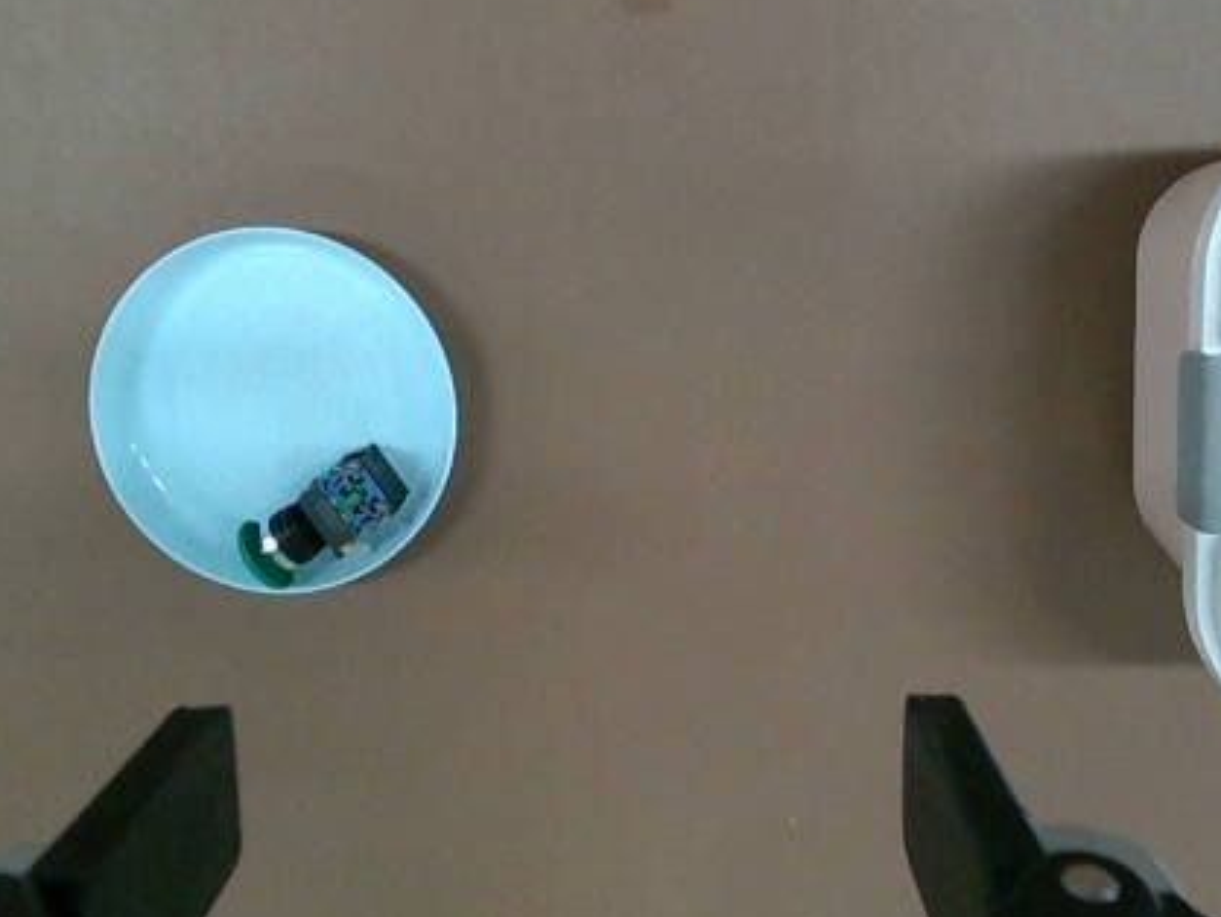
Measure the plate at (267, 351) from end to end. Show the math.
Real span ≈ 18.4 cm
Opposite edges: (140, 277), (404, 541)
Apparent span = √((404 − 140)² + (541 − 277)²) = 373 px
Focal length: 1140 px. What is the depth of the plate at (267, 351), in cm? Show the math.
Distance = focal length × real span / apparent span = 1140 × 18.4 / 373 = 56.2 cm
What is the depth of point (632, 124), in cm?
55.0
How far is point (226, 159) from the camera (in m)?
0.562
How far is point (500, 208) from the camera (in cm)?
55.9
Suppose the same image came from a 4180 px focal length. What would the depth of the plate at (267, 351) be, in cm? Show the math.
Distance = focal length × real span / apparent span = 4180 × 18.4 / 373 = 206.2 cm
